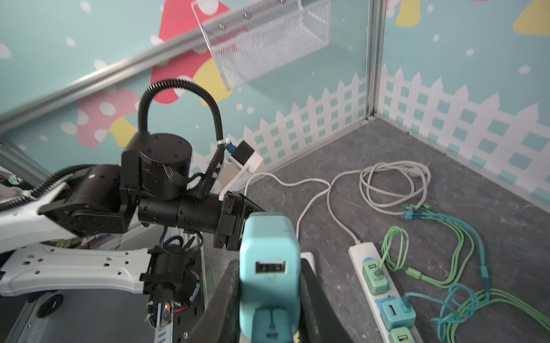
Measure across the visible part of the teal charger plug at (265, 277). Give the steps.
Physical size ≈ 2.5 cm
Edges: (239, 277), (299, 277)
Size in pixels = 299 - 239 = 60 px
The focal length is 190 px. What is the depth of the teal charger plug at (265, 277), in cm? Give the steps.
Distance = focal length * physical size / size in pixels = 190 * 2.5 / 60 = 7.9 cm
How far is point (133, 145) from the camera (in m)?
0.22
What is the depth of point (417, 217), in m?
0.43
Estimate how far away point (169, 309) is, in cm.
45.7
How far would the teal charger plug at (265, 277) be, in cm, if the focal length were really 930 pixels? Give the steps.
Distance = focal length * physical size / size in pixels = 930 * 2.5 / 60 = 38.8 cm
